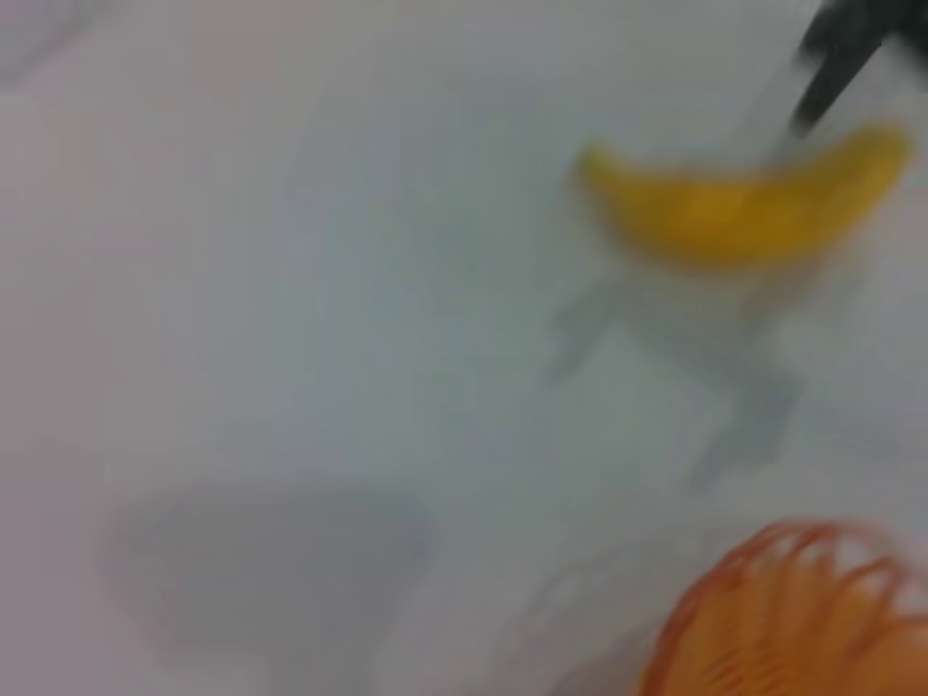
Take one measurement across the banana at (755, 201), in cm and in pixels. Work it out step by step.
Real size ≈ 14.8 cm
Edge pixels: (609, 215), (888, 190)
Size in the image = √((888 − 609)² + (215 − 190)²) = 280 px
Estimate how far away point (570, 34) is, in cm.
54.7
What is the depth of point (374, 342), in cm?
38.8
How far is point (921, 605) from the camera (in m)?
0.341
